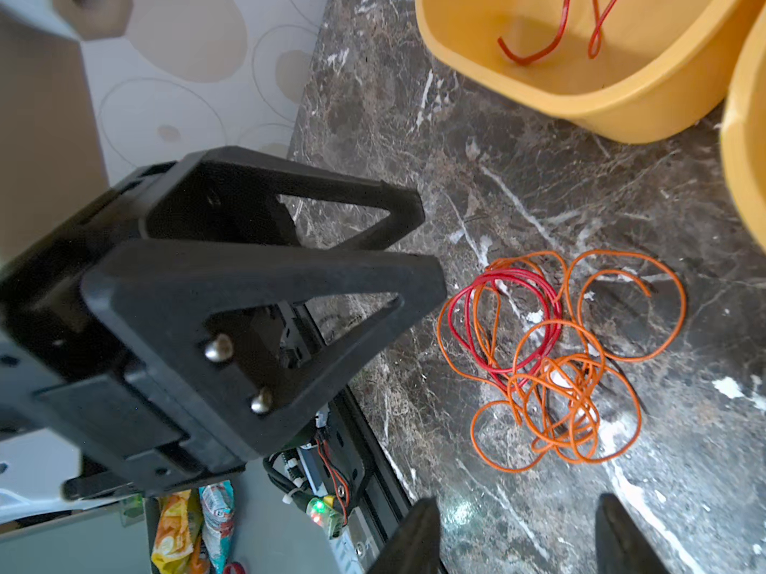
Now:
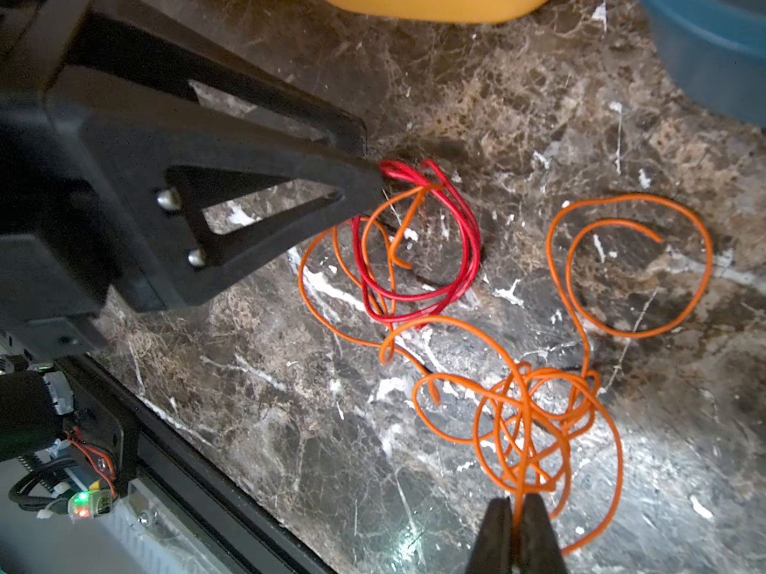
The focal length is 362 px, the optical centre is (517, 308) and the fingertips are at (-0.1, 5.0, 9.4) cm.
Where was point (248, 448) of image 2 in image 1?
[482, 573]
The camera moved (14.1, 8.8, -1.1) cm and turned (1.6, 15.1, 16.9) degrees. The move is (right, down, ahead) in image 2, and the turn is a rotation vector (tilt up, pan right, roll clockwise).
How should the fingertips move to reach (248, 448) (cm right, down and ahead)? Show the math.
Same point in image 1: (482, 573)
Lens distortion: small
Without the rotation = (482, 573) rotated by (-1.6, -15.1, -16.9) degrees = (468, 611)
Disparity in x = 468 - 248 = 220 px
Pixels from centre = 468 - 517 = -49 px
Depth = (focal length · move right - pixels from centre · move ahead) / disparity = (362 · 14.1 - (-49) · (-1.1)) / 220 = (5104.2 - 53.9) / 220 = 5050.3 / 220 = 23.0 cm
Right of the camera ≈ -17.2 cm
Down from the camera ≈ 8.4 cm
Offset = (right, down, depth) - fingertips = (-17.2, 8.4, 23.0) - (-0.1, 5.0, 9.4) = (-17.1, 3.4, 13.6) cm
Between the fingers? no
